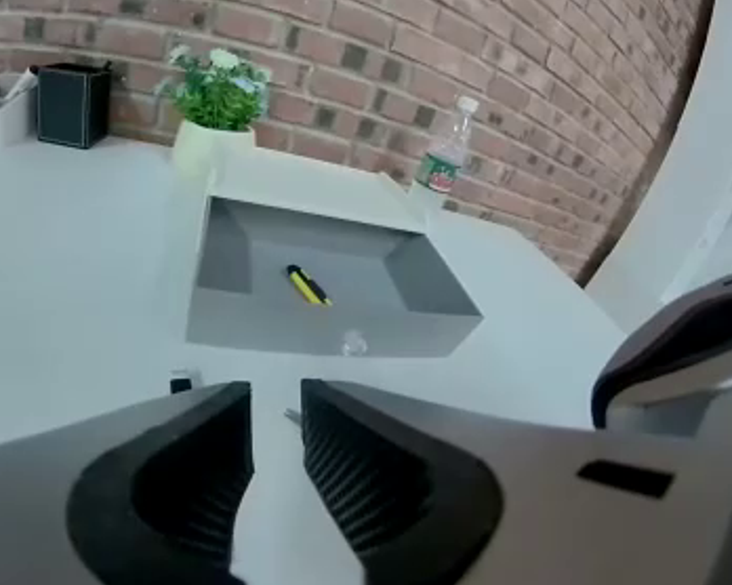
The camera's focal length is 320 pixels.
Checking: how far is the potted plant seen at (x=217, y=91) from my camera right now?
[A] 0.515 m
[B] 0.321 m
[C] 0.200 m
B
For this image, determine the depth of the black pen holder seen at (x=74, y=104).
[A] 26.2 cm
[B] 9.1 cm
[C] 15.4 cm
A
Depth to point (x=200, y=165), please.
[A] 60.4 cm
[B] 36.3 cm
B
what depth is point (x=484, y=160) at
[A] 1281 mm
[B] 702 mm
B
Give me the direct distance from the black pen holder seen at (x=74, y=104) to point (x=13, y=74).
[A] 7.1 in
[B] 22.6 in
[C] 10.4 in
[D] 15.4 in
A
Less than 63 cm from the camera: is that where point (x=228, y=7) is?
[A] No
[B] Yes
B
